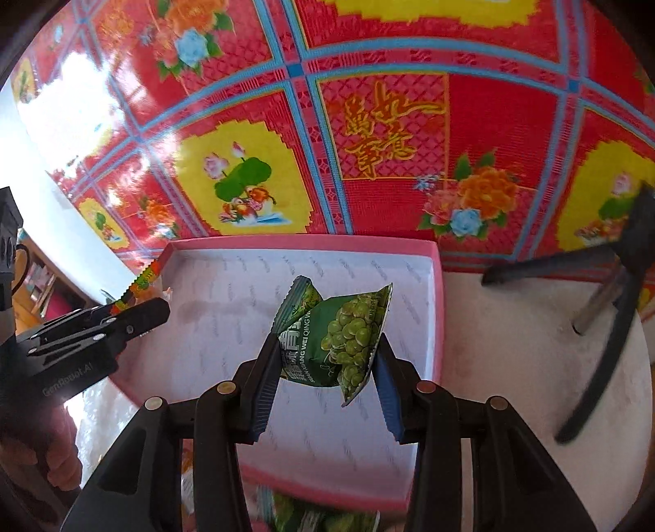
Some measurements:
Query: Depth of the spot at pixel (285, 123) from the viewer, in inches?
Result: Approx. 4.9 in.
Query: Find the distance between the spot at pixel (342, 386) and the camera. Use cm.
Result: Approx. 10.2 cm.
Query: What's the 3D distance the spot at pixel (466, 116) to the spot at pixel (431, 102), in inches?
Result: Approx. 0.8 in.
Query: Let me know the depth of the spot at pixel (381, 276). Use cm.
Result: Approx. 19.5 cm.
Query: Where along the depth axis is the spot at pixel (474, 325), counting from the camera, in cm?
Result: Approx. 15.7 cm.
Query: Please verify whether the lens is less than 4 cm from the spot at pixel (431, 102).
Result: Nope.
